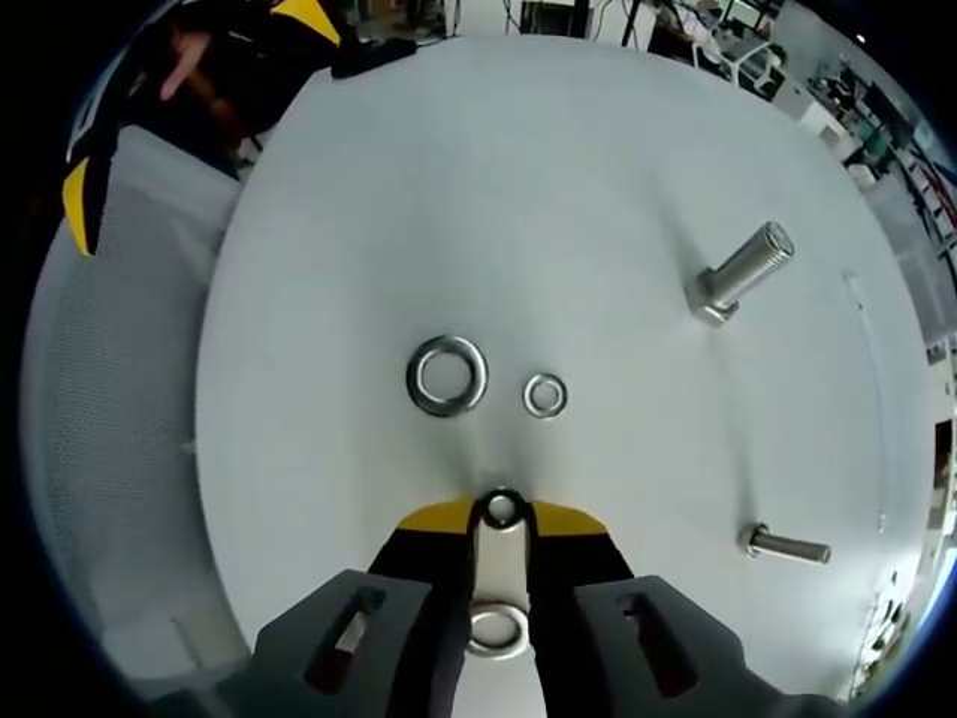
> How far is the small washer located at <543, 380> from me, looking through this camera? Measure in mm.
Approx. 132 mm
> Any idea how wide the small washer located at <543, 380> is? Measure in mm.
Approx. 18 mm
